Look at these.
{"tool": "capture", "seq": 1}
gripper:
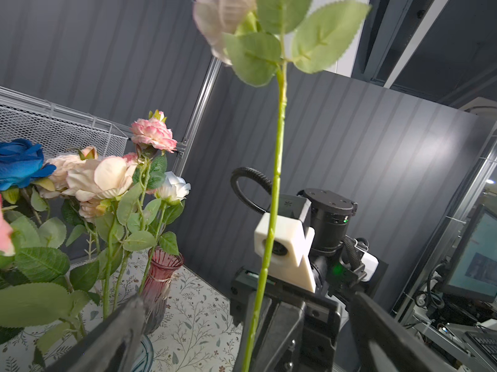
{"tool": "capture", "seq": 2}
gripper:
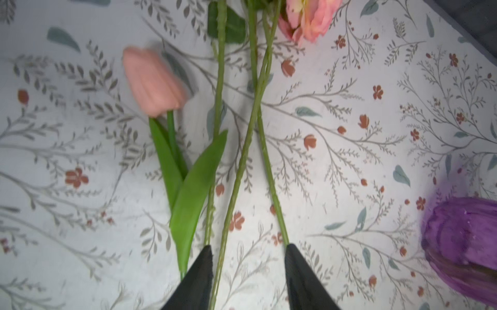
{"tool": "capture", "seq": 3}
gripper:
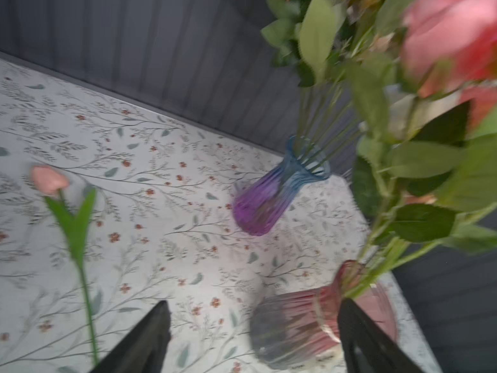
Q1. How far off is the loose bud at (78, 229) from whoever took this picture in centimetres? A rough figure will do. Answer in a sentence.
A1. The loose bud at (78, 229) appears at a camera distance of 32cm.

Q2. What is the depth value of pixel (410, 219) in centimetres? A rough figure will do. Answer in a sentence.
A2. The camera sees pixel (410, 219) at a depth of 17cm.

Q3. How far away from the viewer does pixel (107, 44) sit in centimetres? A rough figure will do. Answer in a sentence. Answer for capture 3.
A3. From the lens, pixel (107, 44) is about 48cm away.

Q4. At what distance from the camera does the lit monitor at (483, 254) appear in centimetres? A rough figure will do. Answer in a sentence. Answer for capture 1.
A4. Measured from the camera, the lit monitor at (483, 254) is 57cm away.

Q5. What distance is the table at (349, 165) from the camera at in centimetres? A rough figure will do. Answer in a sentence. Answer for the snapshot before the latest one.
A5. The table at (349, 165) is at a depth of 19cm.

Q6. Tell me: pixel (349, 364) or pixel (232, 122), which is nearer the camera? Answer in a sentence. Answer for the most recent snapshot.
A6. Of pixel (349, 364) and pixel (232, 122), the one in front from the camera's view is pixel (349, 364).

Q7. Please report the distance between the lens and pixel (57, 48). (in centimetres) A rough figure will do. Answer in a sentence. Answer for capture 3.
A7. The z-distance from the camera to pixel (57, 48) is 47cm.

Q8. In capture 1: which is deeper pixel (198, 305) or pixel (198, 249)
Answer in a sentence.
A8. Ranking pixel (198, 305) and pixel (198, 249) by depth, the farther comes out as pixel (198, 249).

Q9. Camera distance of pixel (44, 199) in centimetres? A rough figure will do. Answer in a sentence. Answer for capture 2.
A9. The depth of pixel (44, 199) is 13cm.

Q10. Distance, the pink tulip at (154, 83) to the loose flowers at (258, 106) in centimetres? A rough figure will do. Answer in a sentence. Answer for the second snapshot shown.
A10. A string stretched from the pink tulip at (154, 83) to the loose flowers at (258, 106) would measure 8cm.

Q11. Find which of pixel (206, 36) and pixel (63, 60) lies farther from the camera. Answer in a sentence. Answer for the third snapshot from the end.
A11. Of the pair pixel (206, 36) and pixel (63, 60), the one farther out is pixel (63, 60).

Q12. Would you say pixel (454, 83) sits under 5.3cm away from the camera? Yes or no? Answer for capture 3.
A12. No

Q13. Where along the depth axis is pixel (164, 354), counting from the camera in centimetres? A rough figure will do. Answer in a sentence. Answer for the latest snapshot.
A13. The camera is separated from pixel (164, 354) by 9cm.

